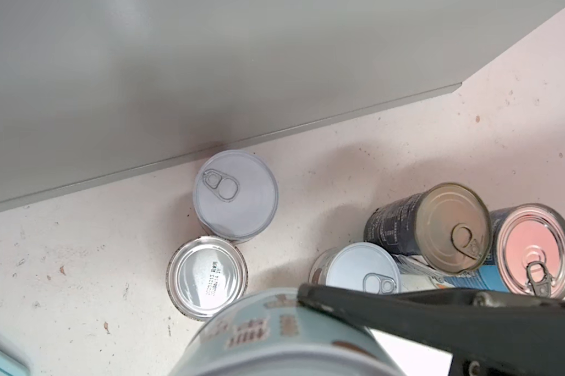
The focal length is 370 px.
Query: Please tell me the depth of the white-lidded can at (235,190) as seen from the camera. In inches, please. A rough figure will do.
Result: About 13 in
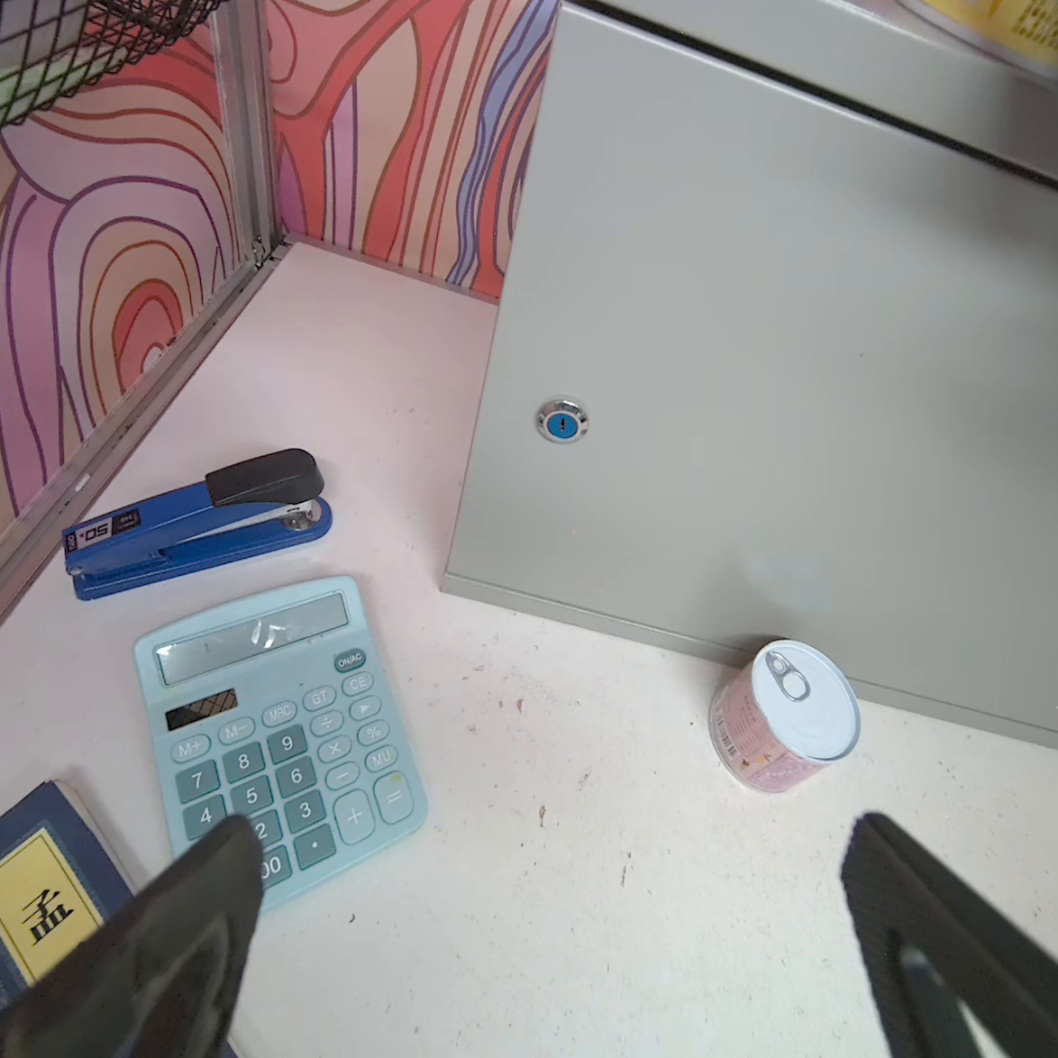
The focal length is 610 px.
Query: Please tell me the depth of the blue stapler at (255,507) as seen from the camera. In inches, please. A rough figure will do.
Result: About 15 in
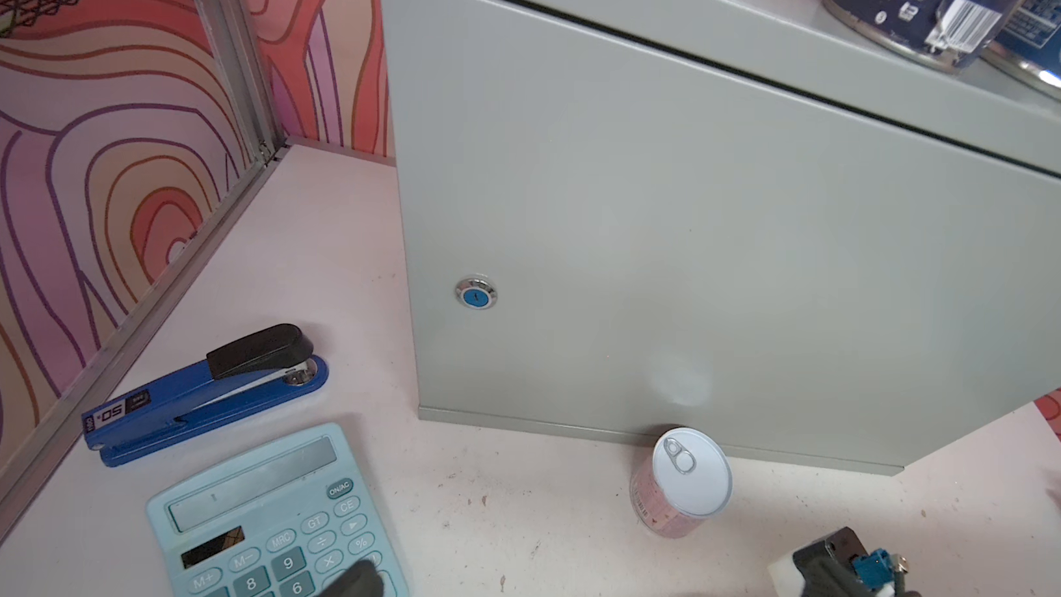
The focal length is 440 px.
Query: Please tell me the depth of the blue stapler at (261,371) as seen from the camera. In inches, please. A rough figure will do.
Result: About 14 in
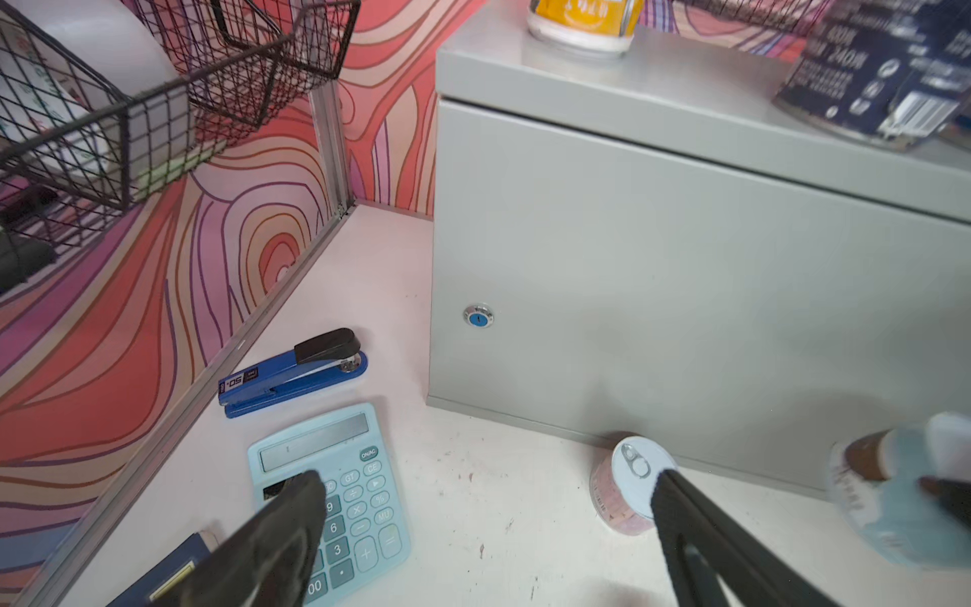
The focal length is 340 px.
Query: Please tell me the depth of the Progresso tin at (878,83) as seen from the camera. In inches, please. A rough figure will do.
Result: About 6 in
